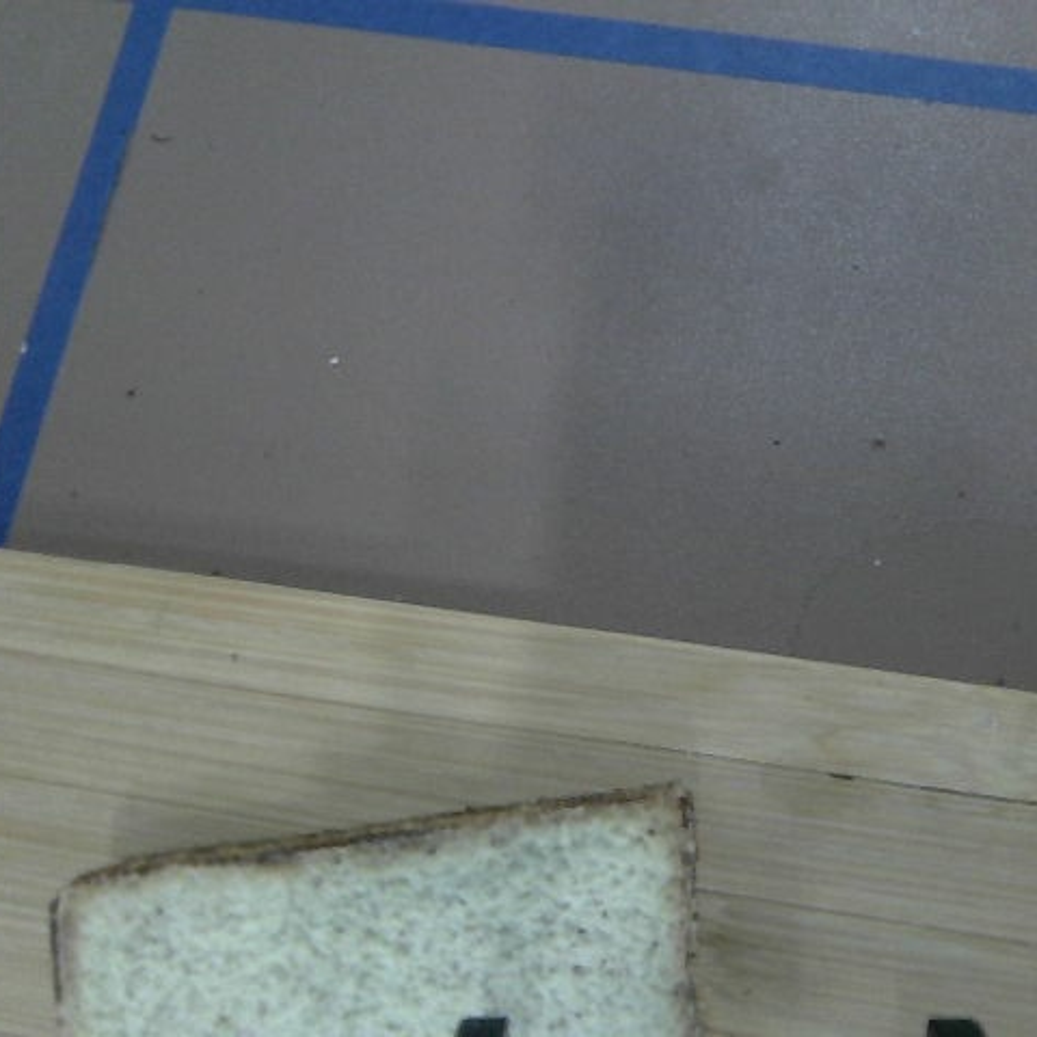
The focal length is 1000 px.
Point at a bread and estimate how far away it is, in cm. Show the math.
Pixel: (536, 917)
Edges: (52, 925), (691, 911)
Size in the image = sqrt((691 - 52)**2 + (925 - 911)**2) = 639 px
Actual size ~ 10.8 cm
Depth = focal length * actual size / size in the image = 1000 * 10.8 / 639 = 16.9 cm
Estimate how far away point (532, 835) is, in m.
0.162
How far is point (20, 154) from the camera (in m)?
0.235
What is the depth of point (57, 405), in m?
0.223
